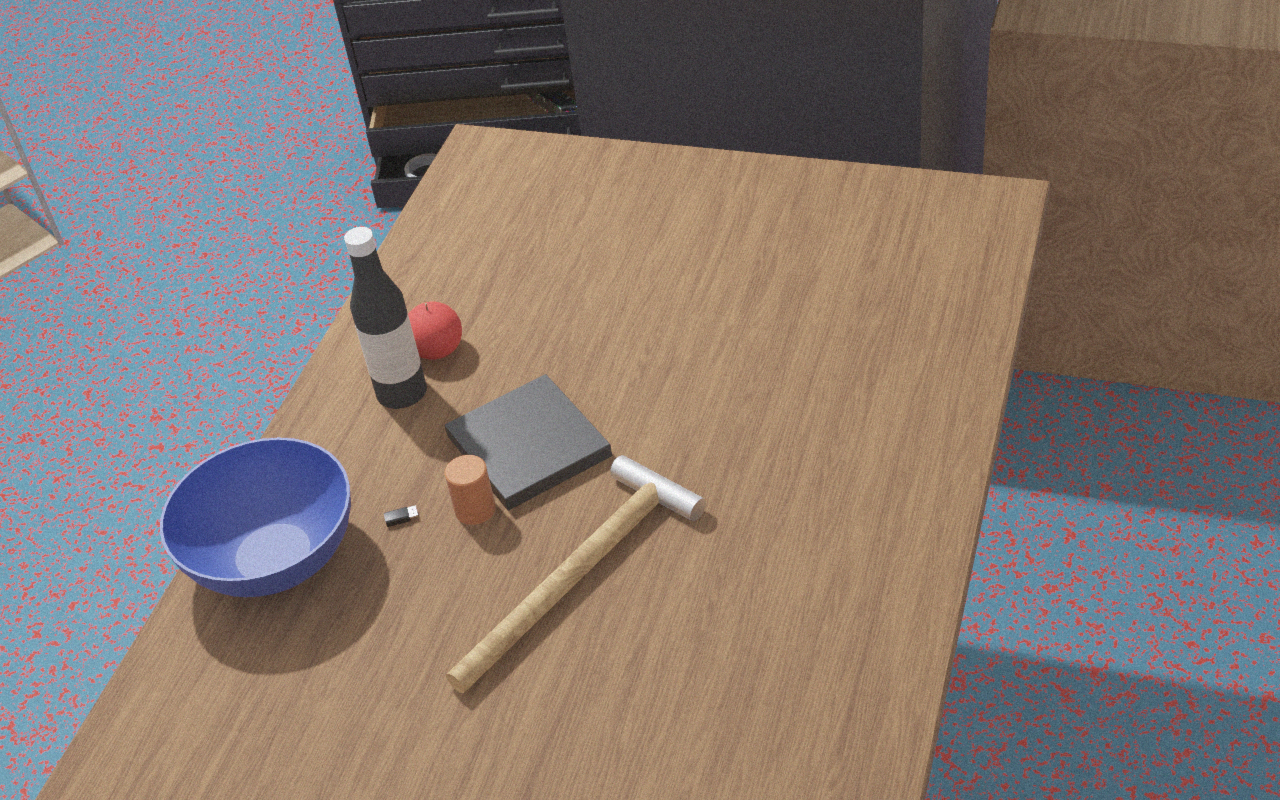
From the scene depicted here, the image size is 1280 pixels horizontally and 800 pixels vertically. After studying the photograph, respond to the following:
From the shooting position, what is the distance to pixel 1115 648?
2597 millimetres

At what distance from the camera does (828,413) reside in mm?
1848

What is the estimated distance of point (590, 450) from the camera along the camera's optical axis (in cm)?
181.6

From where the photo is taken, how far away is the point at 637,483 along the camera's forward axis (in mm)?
1774

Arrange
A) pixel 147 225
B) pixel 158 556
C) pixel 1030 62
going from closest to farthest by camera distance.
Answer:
1. pixel 1030 62
2. pixel 158 556
3. pixel 147 225

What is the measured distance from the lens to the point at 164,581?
2896 millimetres

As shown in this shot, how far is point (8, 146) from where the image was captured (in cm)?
392.2

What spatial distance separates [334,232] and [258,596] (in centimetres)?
195.9

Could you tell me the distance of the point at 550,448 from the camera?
1.824 m

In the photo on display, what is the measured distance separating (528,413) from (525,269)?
27.8 cm

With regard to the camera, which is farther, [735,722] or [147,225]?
[147,225]

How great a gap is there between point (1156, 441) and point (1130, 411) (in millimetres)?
82

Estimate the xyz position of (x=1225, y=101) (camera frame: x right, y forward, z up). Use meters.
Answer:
(0.893, 2.549, 0.455)

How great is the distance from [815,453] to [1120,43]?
108.4 cm

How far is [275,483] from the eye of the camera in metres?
1.816

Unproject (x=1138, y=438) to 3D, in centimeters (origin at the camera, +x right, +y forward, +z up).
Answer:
(86.7, 290.6, -6.7)

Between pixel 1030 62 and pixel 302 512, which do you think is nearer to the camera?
pixel 302 512
